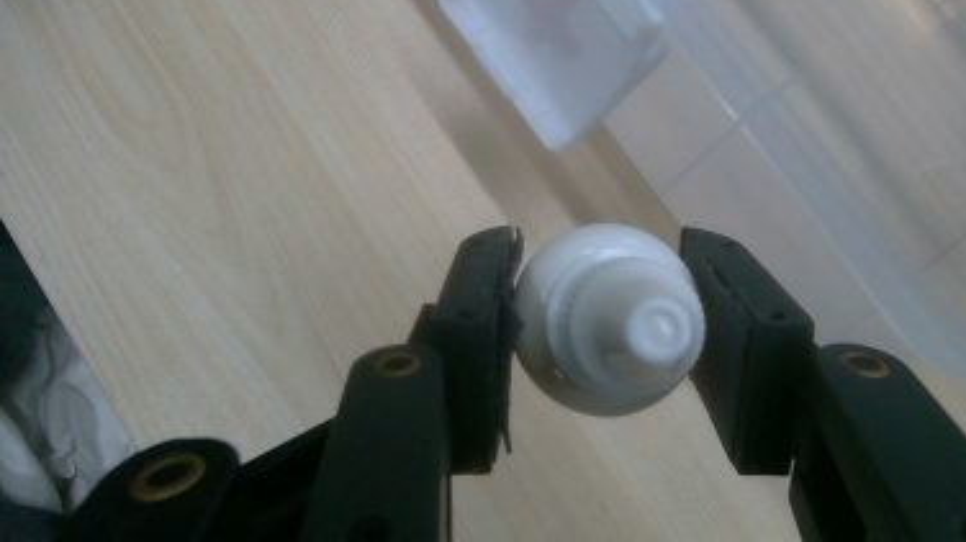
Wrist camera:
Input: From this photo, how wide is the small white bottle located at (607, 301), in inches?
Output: 1.0 in
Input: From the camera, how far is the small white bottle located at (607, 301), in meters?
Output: 0.075 m
